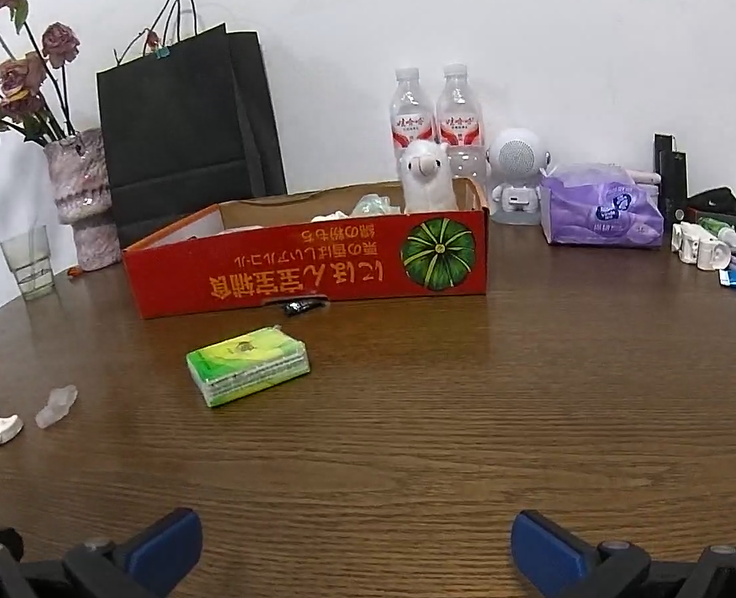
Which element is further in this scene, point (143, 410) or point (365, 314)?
point (365, 314)

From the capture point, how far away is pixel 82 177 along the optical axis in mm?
678

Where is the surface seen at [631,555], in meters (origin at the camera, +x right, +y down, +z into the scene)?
(0.050, 0.046, 0.074)

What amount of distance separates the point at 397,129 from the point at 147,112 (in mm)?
354

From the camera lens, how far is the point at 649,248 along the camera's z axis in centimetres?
49.5

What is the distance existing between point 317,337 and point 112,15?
757 mm

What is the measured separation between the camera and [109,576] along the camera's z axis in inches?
2.58

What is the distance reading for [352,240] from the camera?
1.265 feet

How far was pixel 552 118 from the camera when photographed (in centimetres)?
64.1

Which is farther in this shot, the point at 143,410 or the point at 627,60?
the point at 627,60

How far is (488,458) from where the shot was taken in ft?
0.670

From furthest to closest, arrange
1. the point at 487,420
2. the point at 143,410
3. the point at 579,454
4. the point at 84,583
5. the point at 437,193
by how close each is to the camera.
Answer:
the point at 437,193 → the point at 143,410 → the point at 487,420 → the point at 579,454 → the point at 84,583

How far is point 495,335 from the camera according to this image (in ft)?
1.048

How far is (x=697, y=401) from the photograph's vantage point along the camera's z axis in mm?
222

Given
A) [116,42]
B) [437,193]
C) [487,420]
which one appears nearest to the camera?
[487,420]

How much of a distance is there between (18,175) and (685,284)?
1.133m

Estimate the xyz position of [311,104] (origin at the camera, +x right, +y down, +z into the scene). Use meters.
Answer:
(-0.081, -0.295, 0.700)

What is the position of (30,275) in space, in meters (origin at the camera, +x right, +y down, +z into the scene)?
(-0.526, -0.063, 0.650)

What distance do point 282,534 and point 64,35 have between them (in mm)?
736

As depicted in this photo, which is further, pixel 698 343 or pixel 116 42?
pixel 116 42

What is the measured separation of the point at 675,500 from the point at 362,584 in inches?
5.17

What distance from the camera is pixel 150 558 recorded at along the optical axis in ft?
0.291

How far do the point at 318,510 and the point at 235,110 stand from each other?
0.557 m
